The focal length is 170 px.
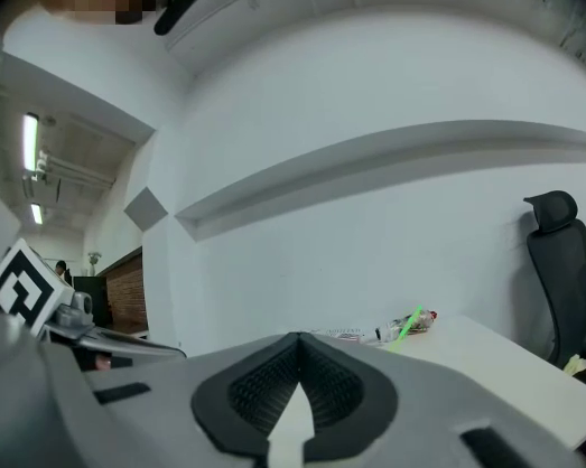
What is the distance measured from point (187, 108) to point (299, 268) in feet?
5.545

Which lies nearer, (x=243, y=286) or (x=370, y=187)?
(x=370, y=187)

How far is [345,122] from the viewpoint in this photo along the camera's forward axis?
0.613 m

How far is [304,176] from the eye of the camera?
82.1cm

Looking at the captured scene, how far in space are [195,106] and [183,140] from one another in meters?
0.375

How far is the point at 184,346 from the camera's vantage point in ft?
2.342

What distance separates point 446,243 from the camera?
534mm

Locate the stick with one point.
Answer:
(405, 330)

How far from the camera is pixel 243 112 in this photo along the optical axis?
85.8cm

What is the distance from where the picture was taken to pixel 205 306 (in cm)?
90.9

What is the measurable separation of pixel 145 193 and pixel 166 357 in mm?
1093

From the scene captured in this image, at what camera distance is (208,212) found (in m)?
0.999

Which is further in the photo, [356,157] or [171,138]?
[171,138]

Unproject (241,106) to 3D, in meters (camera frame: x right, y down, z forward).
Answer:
(-0.309, -0.767, 0.880)

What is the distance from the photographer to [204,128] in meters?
0.985

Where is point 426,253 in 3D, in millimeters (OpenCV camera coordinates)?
(527, 68, 559)

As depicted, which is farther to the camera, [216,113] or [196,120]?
[196,120]

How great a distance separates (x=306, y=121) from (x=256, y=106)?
1.215 ft
